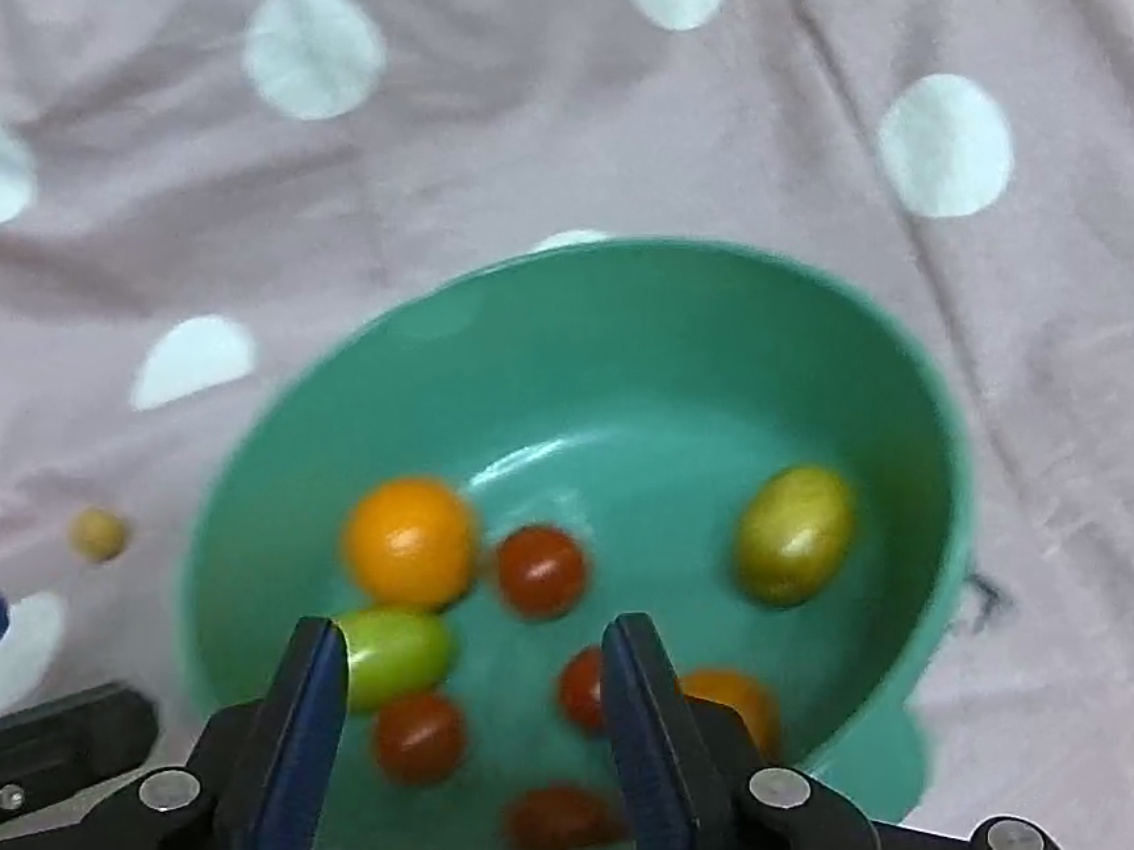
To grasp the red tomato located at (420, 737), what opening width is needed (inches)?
About 1.0 in, judging by the image.
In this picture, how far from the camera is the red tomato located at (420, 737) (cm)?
Looks like 21.4 cm.
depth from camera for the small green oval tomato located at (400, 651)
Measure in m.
Maybe 0.236 m.
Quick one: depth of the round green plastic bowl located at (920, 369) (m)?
Looks like 0.179 m.
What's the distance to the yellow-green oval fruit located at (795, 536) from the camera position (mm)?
Estimated at 215 mm.
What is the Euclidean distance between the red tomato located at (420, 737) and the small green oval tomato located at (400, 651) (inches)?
About 1.2 in, straight-line.
